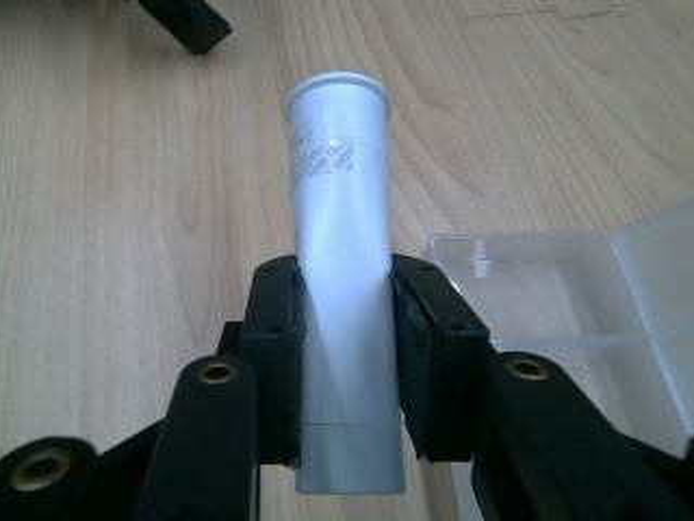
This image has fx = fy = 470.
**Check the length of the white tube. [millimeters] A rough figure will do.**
about 79 mm

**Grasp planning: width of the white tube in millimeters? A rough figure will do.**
about 16 mm

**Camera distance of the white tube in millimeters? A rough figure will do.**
about 89 mm

